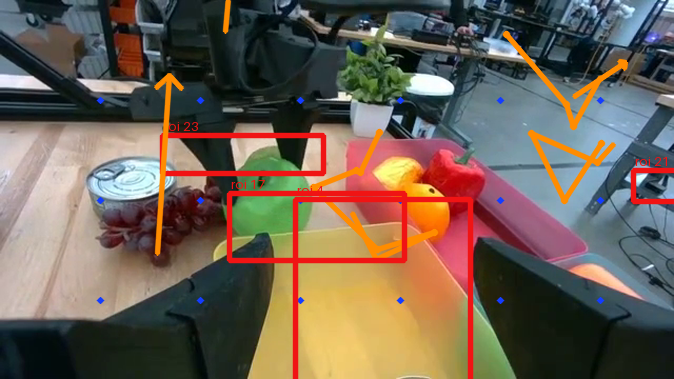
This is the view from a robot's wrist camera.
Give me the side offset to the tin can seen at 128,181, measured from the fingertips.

9.1 inches to the left.

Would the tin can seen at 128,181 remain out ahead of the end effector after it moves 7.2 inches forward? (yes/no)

Yes.

